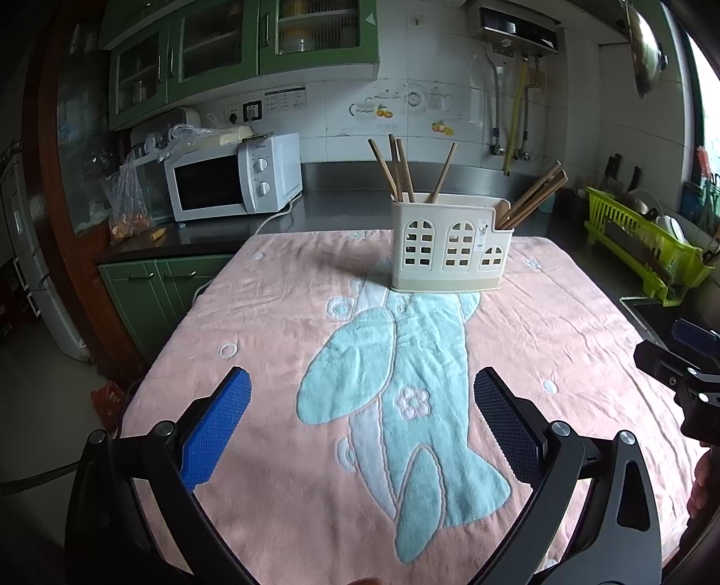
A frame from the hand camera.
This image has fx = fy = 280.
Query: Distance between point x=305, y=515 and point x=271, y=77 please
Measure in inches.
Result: about 41.2 inches
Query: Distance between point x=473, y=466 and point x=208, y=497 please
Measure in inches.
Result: about 9.5 inches
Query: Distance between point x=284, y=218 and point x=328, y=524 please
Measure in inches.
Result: about 30.5 inches
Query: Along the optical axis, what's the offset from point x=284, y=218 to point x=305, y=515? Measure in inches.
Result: about -24.5 inches
